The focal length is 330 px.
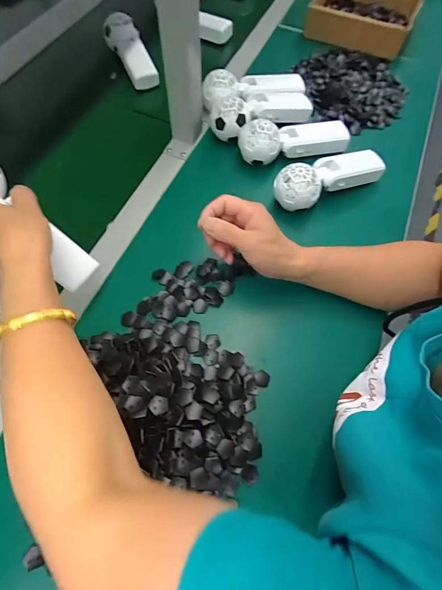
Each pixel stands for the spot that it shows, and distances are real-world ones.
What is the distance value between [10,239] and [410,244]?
41.4cm

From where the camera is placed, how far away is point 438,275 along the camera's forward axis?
0.375 meters

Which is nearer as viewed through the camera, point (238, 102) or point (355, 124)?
point (238, 102)

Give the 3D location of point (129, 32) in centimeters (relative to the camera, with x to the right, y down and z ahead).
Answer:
(-17.4, -50.2, 63.6)

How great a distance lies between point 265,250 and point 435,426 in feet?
0.731

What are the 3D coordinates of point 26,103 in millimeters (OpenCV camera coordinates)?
(-390, -384, 666)

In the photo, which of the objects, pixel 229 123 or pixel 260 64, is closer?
pixel 229 123

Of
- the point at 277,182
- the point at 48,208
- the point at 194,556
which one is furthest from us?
the point at 48,208

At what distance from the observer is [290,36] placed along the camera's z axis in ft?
2.291

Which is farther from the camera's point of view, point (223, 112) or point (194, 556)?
point (223, 112)

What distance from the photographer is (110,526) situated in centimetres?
16.9

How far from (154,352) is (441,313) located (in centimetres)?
28.4

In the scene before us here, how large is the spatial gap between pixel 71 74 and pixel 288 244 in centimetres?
63.8

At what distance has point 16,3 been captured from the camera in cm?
102.9

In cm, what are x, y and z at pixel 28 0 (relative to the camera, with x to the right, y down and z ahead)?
(-59.5, -90.7, 102.5)

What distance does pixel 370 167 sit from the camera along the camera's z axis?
0.481 metres

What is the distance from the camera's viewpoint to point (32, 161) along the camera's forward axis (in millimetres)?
747

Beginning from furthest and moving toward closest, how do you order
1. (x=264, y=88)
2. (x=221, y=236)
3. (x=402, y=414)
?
(x=264, y=88), (x=221, y=236), (x=402, y=414)

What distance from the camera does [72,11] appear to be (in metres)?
0.707

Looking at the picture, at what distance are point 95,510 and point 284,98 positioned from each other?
1.942 ft

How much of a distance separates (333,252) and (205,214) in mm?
152

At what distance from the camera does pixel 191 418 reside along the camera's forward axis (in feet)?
1.092

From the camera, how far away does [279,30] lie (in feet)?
2.326
